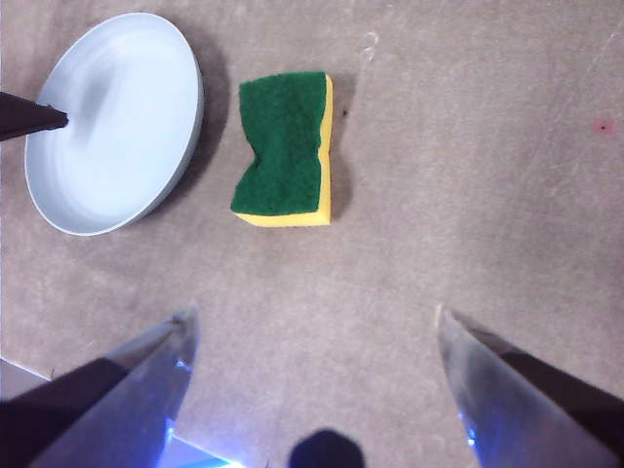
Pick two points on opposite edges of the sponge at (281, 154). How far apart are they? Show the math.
Actual span ≈ 10.3 cm
Edges: (280, 226), (283, 74)
Apparent span = √((283 − 280)² + (226 − 74)²) = 152 px
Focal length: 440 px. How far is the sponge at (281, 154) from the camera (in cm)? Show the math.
Distance = focal length × actual span ÷ apparent span = 440 × 10.3 ÷ 152 = 29.8 cm
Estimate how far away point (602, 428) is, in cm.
6.5
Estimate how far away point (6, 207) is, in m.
0.45
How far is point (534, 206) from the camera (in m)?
0.26
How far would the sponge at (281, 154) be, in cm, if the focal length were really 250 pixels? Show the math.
Distance = focal length × actual span ÷ apparent span = 250 × 10.3 ÷ 152 = 16.9 cm
